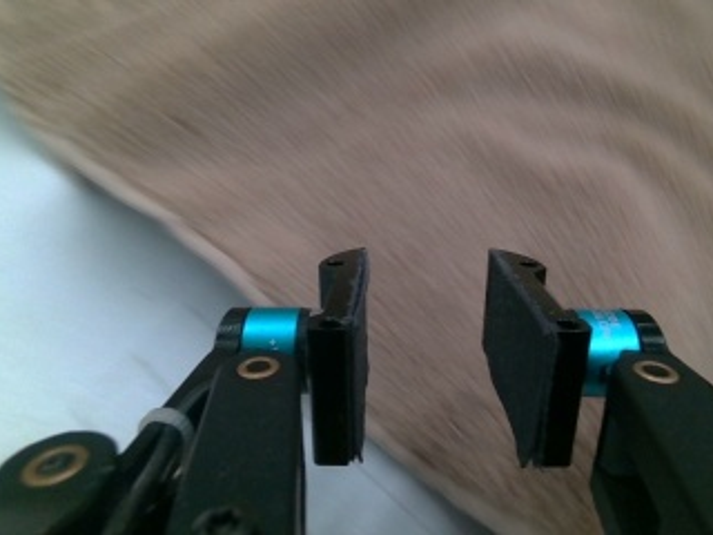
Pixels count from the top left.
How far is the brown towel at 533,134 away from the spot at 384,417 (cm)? 12.1cm
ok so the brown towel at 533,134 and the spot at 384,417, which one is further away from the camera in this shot The brown towel at 533,134
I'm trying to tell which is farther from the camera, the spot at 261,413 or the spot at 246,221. The spot at 246,221
